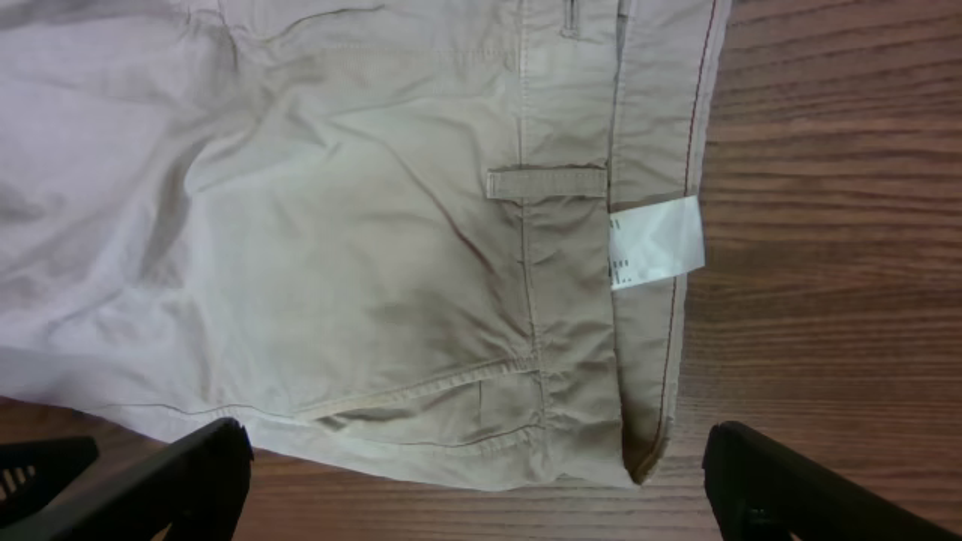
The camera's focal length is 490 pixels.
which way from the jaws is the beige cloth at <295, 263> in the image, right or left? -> left
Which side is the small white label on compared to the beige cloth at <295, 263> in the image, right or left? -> right
